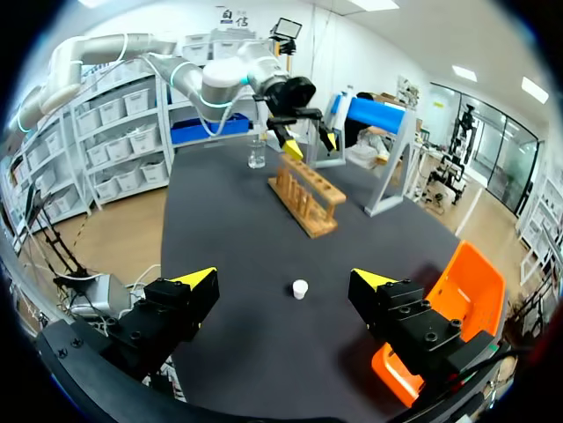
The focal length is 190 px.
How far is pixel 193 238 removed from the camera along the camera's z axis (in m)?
0.348

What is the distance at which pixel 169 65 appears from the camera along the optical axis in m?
0.379

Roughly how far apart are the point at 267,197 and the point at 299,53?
2.687m

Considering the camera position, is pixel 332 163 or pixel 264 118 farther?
pixel 264 118

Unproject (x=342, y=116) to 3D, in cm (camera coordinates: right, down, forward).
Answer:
(16.5, -25.6, 47.4)

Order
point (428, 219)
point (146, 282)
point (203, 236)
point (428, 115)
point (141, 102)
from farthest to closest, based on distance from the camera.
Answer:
point (428, 115), point (141, 102), point (146, 282), point (428, 219), point (203, 236)

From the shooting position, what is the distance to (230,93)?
1.261 feet

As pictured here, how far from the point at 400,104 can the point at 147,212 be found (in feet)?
16.039

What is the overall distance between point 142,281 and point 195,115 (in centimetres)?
201.5

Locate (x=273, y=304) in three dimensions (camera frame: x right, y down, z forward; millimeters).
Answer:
(-18, 147, 250)

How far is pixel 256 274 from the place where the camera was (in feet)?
0.963

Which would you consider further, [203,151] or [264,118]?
[264,118]

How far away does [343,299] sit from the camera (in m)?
0.257

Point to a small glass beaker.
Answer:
[255,154]

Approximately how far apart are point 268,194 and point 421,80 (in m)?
5.860

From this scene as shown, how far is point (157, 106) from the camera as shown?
4.438 ft

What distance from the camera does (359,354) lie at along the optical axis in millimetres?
178

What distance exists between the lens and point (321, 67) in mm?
2282
